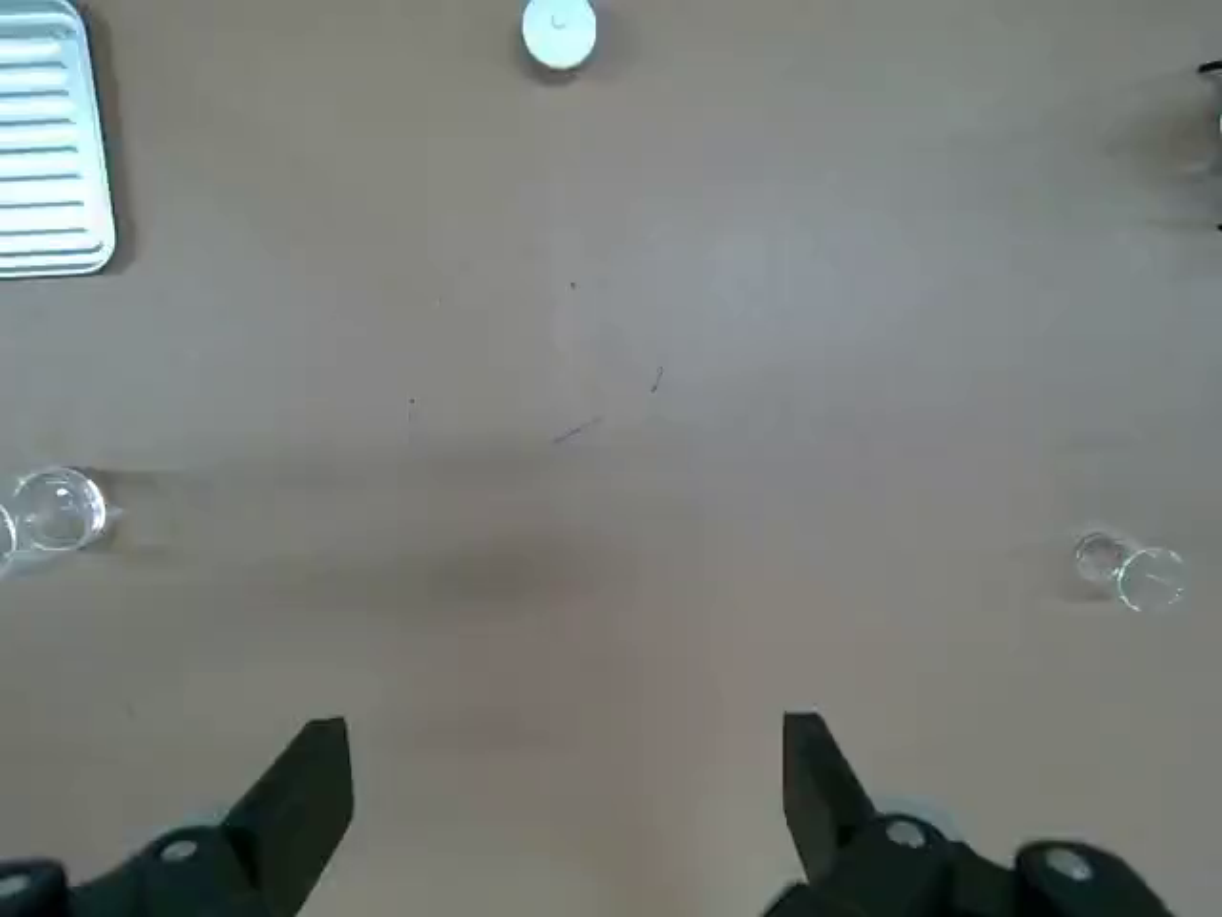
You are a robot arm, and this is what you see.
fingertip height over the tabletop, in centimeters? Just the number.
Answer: 43.7
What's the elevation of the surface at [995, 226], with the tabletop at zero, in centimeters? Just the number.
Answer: 0.0
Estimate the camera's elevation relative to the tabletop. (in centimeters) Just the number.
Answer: 58.4
